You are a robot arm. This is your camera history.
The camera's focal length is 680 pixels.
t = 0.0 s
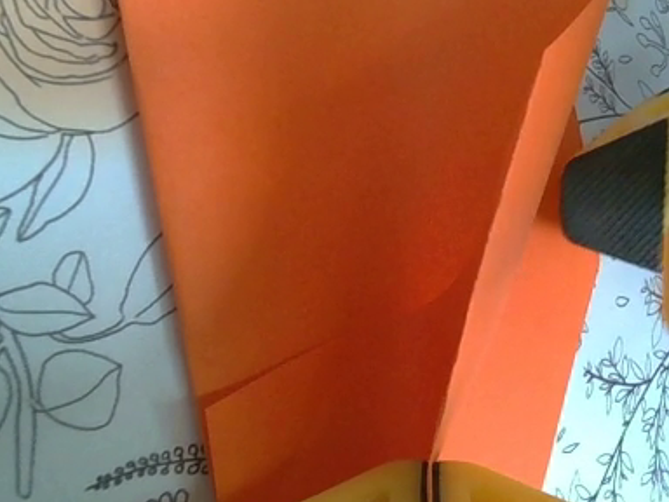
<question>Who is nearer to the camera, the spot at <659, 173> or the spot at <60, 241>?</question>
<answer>Going with the spot at <60, 241>.</answer>
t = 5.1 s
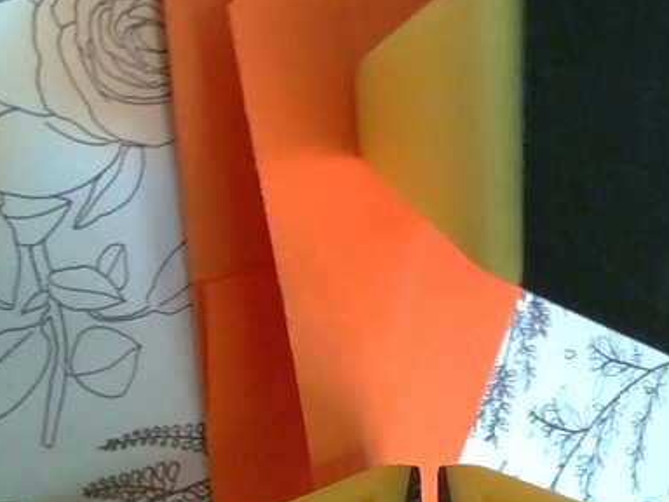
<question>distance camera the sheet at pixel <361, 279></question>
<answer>I'd estimate 4.6 inches.</answer>
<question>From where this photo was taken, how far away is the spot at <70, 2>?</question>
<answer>3.6 inches, roughly.</answer>
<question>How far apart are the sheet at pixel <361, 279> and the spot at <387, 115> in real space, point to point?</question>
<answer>About 1.3 inches, straight-line.</answer>
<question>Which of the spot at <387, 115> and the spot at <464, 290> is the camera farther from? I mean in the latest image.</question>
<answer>The spot at <464, 290> is the more distant one.</answer>
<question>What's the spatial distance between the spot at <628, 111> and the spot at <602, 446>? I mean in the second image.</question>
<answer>Just about 5.5 inches.</answer>
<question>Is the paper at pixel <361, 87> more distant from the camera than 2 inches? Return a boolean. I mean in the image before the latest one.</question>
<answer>True</answer>
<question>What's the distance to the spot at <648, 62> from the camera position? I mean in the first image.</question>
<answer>Estimated at 6.6 inches.</answer>
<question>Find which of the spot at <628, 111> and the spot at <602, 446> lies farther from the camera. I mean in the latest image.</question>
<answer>The spot at <602, 446>, by depth.</answer>
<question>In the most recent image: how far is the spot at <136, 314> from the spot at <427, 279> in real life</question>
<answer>Around 2.2 inches.</answer>
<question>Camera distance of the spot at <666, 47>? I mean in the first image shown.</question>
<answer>It's about 6.9 inches away.</answer>
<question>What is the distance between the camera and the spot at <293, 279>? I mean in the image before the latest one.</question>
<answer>I'd estimate 3.7 inches.</answer>
